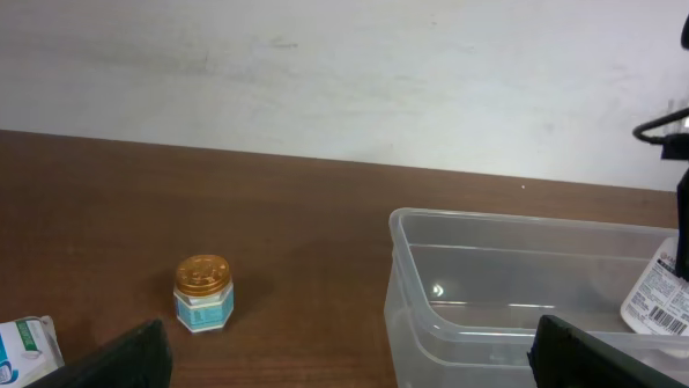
Q: Suppose a straight sweep across the picture passes the jar located at (204, 288) and then the white bottle located at (671, 306). Does it end on the left or right side?
A: Right.
Q: For someone standing opposite the camera and facing it, is the jar located at (204, 288) to their left or right of the white bottle located at (671, 306)?
A: Right.
